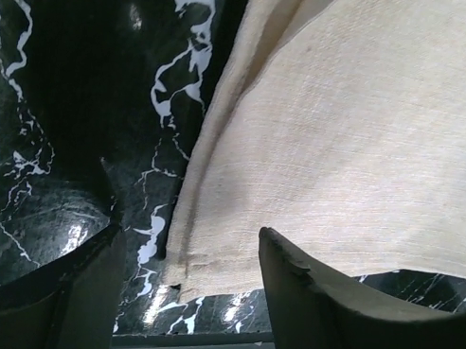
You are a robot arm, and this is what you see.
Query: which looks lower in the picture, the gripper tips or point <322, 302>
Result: Point <322, 302> is lower in the picture.
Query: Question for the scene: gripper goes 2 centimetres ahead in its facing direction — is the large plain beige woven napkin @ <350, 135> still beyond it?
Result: yes
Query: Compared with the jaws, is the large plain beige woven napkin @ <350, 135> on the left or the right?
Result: In the photo, the large plain beige woven napkin @ <350, 135> is found to the right of the gripper.
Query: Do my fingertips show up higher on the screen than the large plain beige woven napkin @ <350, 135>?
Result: No.
